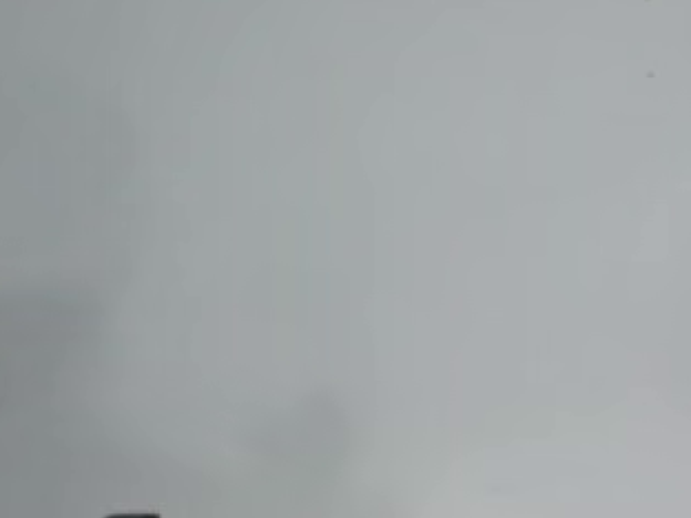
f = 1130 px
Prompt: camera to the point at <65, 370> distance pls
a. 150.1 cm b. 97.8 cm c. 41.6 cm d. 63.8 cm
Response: c

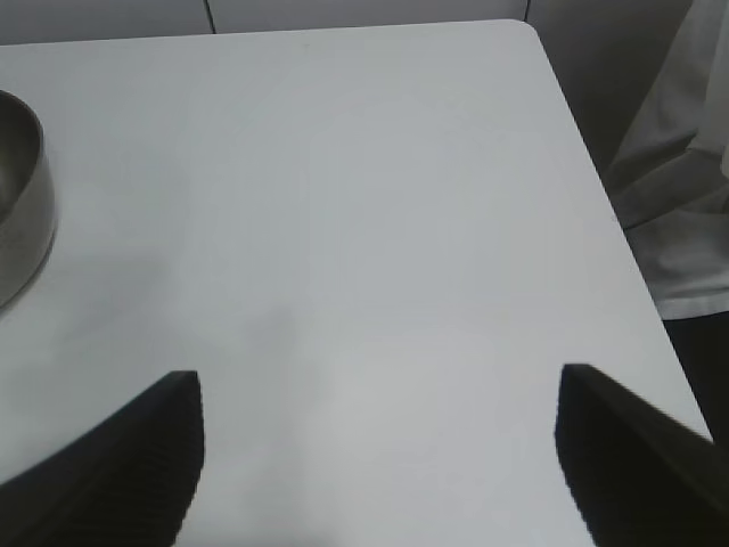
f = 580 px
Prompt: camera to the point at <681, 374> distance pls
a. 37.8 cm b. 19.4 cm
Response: a

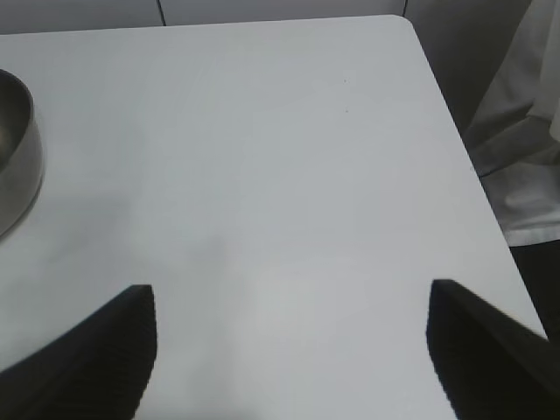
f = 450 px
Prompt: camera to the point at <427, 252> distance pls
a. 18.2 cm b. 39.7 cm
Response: b

